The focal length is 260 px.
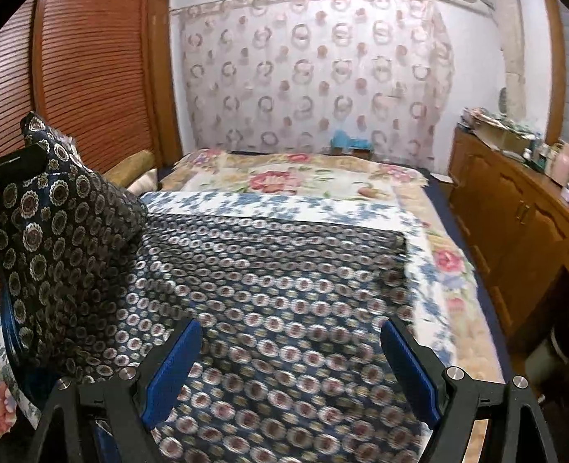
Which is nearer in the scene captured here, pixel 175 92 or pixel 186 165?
pixel 186 165

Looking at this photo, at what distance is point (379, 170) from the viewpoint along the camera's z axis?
1.244 metres

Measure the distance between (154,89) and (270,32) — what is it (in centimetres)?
102.7

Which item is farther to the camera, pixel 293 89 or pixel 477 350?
pixel 293 89

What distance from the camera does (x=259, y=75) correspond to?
69.84 inches

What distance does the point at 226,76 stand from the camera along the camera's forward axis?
182.7 cm

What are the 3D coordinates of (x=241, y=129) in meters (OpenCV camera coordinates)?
(-0.371, -0.869, 2.062)

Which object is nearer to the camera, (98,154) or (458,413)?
(458,413)

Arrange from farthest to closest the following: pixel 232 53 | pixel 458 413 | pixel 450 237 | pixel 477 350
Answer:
pixel 232 53
pixel 450 237
pixel 477 350
pixel 458 413

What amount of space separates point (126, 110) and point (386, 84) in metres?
1.687

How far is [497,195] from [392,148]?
3.056ft

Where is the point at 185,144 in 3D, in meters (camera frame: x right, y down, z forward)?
(-0.955, -0.840, 2.258)

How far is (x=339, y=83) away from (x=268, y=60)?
1.884 ft

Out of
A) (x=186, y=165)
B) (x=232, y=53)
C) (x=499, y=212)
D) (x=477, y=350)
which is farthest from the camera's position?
(x=232, y=53)

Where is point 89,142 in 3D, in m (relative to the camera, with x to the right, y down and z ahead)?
(-0.843, -0.399, 0.829)

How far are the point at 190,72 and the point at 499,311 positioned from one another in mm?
2770

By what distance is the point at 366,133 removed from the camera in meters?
1.808

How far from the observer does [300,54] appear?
160.8 cm

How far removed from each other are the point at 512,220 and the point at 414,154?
3.400ft

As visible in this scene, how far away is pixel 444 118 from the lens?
157.6 centimetres

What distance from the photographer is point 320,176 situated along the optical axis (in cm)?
118.6

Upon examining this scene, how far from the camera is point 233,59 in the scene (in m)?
1.730

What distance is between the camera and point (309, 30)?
147.8cm
